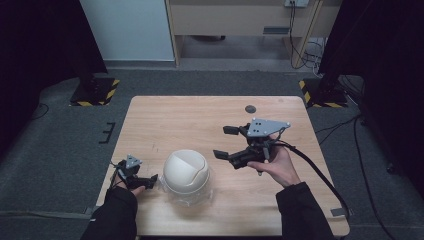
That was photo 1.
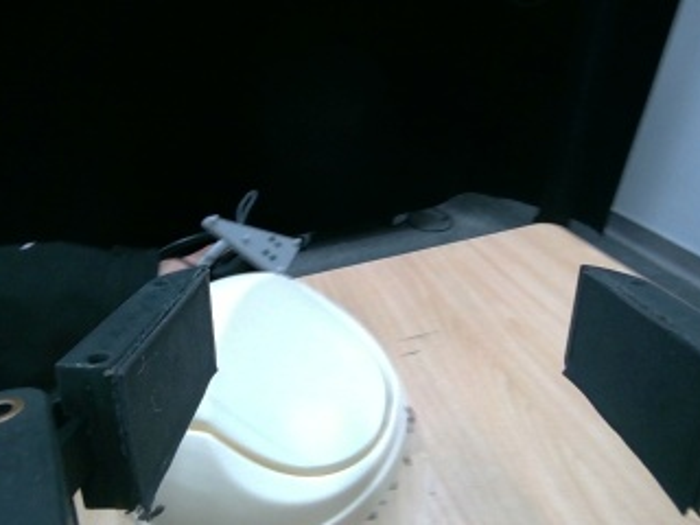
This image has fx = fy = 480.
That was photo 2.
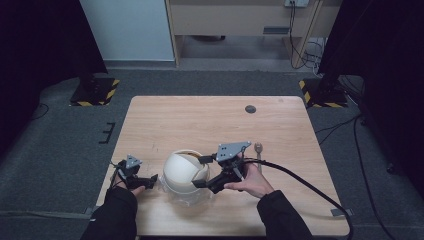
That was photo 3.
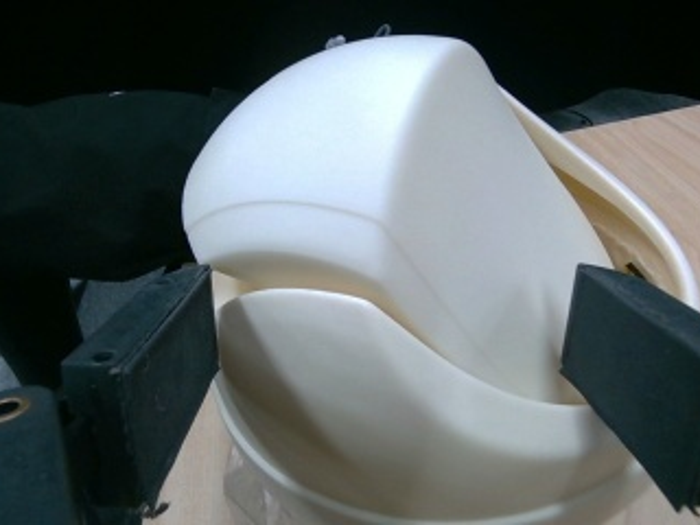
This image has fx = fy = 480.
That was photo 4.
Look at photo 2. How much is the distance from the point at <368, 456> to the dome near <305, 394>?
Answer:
about 3.6 cm
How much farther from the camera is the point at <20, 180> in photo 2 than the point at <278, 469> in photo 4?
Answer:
102.8 cm
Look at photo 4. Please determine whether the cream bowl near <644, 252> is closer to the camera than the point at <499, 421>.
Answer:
no
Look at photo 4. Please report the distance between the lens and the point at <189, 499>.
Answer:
about 23.9 cm
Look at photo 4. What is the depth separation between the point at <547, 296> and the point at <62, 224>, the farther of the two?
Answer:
about 16.7 cm
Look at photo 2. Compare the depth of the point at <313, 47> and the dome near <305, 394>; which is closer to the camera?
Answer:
the dome near <305, 394>
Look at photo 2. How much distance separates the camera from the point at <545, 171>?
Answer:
about 158.1 cm
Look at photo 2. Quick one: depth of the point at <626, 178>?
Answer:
about 166.8 cm
